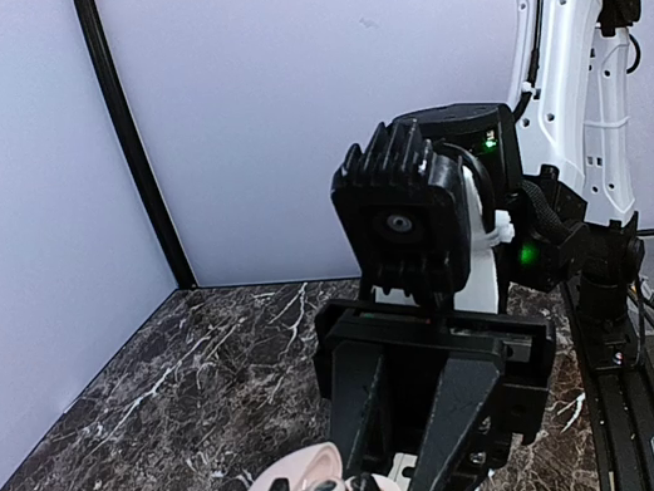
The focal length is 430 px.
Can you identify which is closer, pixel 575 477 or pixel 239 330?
pixel 575 477

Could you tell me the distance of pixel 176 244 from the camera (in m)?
0.89

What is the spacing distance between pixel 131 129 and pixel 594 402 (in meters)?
0.88

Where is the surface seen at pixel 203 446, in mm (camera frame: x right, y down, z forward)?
(-142, 231, 447)

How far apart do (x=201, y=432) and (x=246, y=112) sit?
0.52 metres

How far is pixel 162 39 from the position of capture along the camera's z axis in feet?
2.25

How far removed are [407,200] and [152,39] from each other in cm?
76.7

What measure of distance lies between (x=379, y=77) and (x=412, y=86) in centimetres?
5.1

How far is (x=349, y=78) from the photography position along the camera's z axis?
636 millimetres

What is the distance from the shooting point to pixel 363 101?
646 millimetres

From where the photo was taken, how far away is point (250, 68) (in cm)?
67.0

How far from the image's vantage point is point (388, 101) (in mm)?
635

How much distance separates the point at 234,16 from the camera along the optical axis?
0.63 meters

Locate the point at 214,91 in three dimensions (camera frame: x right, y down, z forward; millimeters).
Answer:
(-197, -273, 710)

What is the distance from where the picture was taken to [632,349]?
0.39 m

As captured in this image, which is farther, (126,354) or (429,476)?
(126,354)

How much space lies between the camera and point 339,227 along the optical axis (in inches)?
30.22

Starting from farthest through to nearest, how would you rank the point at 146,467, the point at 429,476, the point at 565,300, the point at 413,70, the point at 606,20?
the point at 413,70
the point at 565,300
the point at 146,467
the point at 606,20
the point at 429,476

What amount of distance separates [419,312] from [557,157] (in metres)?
0.16

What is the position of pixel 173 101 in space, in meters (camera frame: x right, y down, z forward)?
(-0.284, -0.272, 0.741)

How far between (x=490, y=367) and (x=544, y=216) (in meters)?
0.14

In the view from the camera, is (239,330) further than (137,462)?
Yes

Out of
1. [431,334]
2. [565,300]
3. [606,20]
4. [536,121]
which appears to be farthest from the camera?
[565,300]
